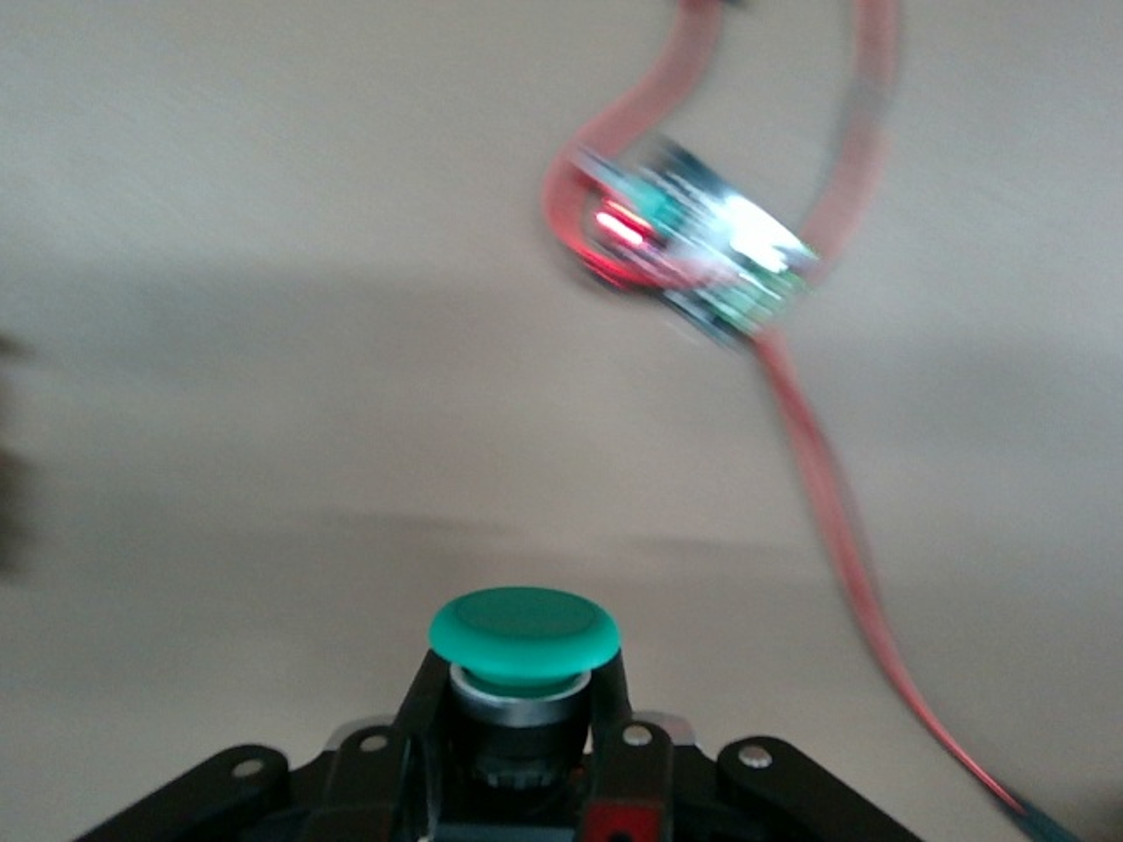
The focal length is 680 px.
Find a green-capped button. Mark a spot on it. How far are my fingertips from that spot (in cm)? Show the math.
Where the fingertips would meet: pixel (524, 685), depth ≈ 16.4 cm
Green-capped button: pixel (523, 637), depth ≈ 12.5 cm
Ahead = object depth - fingertip depth = 12.5 - 16.4 = -3.9 cm
Right of the fingertips ≈ 0.2 cm
Down from the fingertips ≈ -2.4 cm
Distance = √(ahead² + right² + down²) = √((-3.9)² + 0.2² + (-2.4)²) = 4.6 cm
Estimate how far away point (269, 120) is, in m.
0.188
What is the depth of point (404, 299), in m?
0.199
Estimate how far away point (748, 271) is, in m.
0.190
